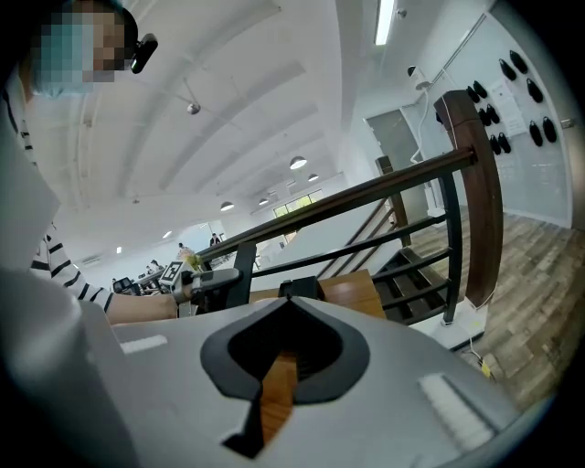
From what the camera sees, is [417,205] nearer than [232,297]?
No

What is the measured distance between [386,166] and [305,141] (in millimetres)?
4182

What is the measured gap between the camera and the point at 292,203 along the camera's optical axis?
6861 mm

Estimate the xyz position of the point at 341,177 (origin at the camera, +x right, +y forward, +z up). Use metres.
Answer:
(2.405, 5.970, 2.439)

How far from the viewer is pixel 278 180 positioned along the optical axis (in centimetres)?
668.2

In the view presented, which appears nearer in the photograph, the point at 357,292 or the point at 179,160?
the point at 357,292

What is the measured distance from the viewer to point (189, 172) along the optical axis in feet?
13.29

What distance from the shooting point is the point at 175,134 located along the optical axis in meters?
2.53

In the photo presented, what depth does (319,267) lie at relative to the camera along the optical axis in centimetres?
222.3

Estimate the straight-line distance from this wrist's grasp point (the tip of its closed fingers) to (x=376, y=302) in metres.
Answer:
0.38

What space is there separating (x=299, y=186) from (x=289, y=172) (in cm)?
87.0

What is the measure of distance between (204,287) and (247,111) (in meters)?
4.16

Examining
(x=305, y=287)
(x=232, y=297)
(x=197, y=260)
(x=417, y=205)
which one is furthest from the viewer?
(x=417, y=205)

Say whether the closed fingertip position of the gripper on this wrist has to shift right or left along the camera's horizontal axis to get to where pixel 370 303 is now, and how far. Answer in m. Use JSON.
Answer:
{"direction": "right", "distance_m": 0.243}

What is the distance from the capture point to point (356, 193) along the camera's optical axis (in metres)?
0.50

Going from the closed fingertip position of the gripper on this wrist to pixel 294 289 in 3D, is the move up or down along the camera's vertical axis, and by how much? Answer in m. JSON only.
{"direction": "down", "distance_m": 0.130}

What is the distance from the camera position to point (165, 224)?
4452 millimetres

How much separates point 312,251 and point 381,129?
3.19 m

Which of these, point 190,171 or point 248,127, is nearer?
point 248,127

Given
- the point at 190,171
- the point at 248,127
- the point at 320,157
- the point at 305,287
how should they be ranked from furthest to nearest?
the point at 320,157 → the point at 190,171 → the point at 248,127 → the point at 305,287

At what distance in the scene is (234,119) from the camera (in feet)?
9.55

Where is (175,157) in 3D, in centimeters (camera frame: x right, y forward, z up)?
(-344.4, 318.7, 219.5)

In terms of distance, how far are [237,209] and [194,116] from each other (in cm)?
483.8

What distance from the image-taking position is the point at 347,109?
5.726 ft

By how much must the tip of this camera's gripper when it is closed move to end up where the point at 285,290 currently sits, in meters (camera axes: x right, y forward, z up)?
(-0.005, 0.317, -0.139)

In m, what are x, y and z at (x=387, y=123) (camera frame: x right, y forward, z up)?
(2.252, 2.327, 2.460)

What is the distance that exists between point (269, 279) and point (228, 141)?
13.331ft
